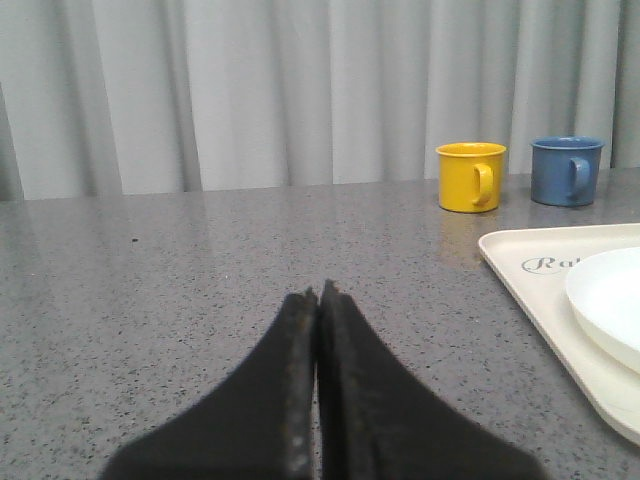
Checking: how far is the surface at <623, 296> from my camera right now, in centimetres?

The surface at <623, 296> appears at a camera distance of 34.1 cm.

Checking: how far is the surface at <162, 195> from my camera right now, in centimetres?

The surface at <162, 195> appears at a camera distance of 74.1 cm.

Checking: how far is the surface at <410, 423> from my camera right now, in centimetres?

The surface at <410, 423> appears at a camera distance of 6.7 cm.

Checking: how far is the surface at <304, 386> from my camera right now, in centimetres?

The surface at <304, 386> appears at a camera distance of 8.0 cm.

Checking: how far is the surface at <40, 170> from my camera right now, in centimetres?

The surface at <40, 170> appears at a camera distance of 72.0 cm.

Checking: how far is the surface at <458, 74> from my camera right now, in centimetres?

The surface at <458, 74> appears at a camera distance of 67.8 cm.

